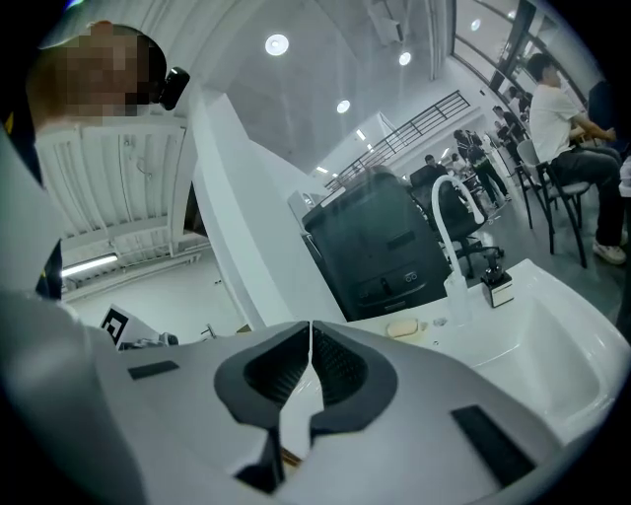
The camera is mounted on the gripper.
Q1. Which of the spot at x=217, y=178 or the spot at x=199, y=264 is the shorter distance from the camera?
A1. The spot at x=217, y=178.

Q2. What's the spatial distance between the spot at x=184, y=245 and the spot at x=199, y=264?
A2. 0.9 m.

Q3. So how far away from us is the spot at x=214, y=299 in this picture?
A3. 3.3 m.

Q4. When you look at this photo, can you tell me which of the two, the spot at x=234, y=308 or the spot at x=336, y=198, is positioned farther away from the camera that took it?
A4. The spot at x=234, y=308.

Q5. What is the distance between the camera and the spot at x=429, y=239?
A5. 0.5 m.

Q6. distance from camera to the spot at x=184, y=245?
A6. 2.7 m.

